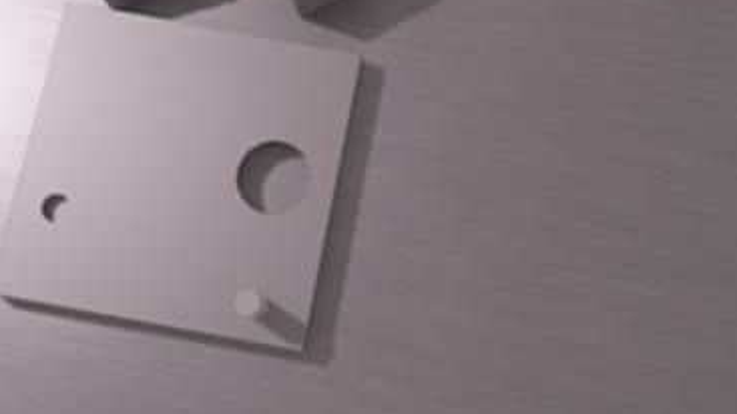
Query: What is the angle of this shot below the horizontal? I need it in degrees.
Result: 81°
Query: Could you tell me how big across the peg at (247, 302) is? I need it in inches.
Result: 0.4 in
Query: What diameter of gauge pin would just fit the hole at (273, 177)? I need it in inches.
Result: 1.4 in
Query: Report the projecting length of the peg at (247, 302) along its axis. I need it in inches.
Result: 1.0 in
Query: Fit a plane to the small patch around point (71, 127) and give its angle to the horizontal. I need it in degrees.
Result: 0°
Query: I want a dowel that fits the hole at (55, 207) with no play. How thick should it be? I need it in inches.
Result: 0.6 in
